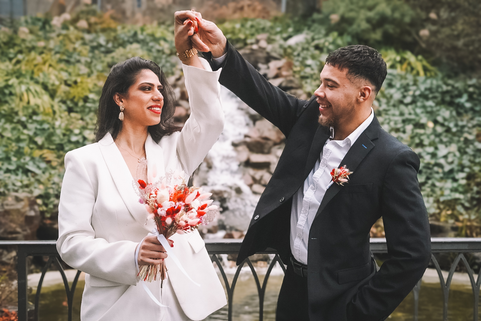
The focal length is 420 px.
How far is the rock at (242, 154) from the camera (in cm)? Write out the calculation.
Endpoints: (239, 145), (244, 161)
Real span: about 29.8 cm
Span in the image = sqrt((244 - 239)^2 + (161 - 145)^2) = 17 px
Depth = focal length * real span / span in the image = 420 * 29.8 / 17 = 736.2 cm
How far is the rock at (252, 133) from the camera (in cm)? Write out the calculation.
Endpoints: (244, 134), (260, 134)
Real span: about 27.3 cm
Span in the image = 260 - 244 = 16 px
Depth = focal length * real span / span in the image = 420 * 27.3 / 16 = 716.6 cm
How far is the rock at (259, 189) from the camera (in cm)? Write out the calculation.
Endpoints: (251, 185), (263, 191)
Real span: about 22.0 cm
Span in the image = sqrt((263 - 251)^2 + (191 - 185)^2) = 13 px
Depth = focal length * real span / span in the image = 420 * 22.0 / 13 = 710.8 cm
